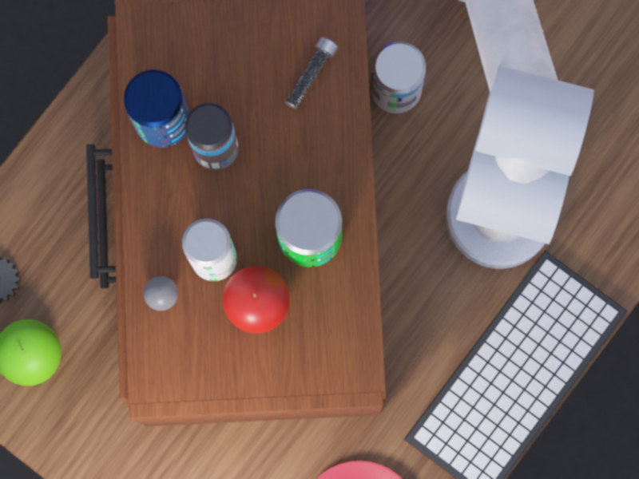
Any idea how far the ball @ (160, 293) is from the can @ (398, 77)? Answer in a sentence.
The Euclidean distance from the ball @ (160, 293) to the can @ (398, 77) measures 0.42 meters.
Any idea how far the point at (556, 346) is from the point at (560, 380)? Answer in a sentence.
The Euclidean distance from the point at (556, 346) to the point at (560, 380) measures 0.04 meters.
Any idea how far the point at (346, 283) is from the point at (394, 48)? Answer in a sentence.
The Euclidean distance from the point at (346, 283) to the point at (394, 48) measures 0.32 meters.
Any idea how far the point at (163, 96) is from the point at (266, 179)? Answer in a sentence.
The Euclidean distance from the point at (163, 96) to the point at (266, 179) measures 0.18 meters.
Can you tell how far the point at (560, 380) is from the camera? Answer in a sentence.
From the look of it, the point at (560, 380) is 2.30 meters from the camera.
